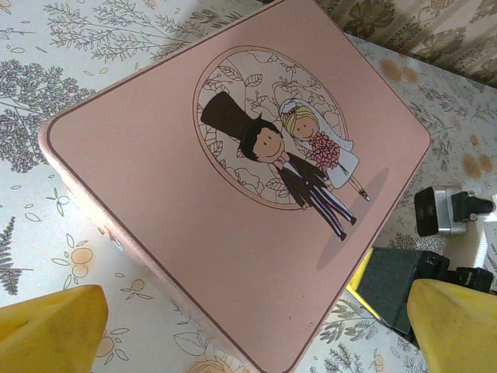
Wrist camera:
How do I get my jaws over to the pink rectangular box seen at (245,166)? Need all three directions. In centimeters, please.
0.5 centimeters left, then 0.3 centimeters up, then 10.0 centimeters forward
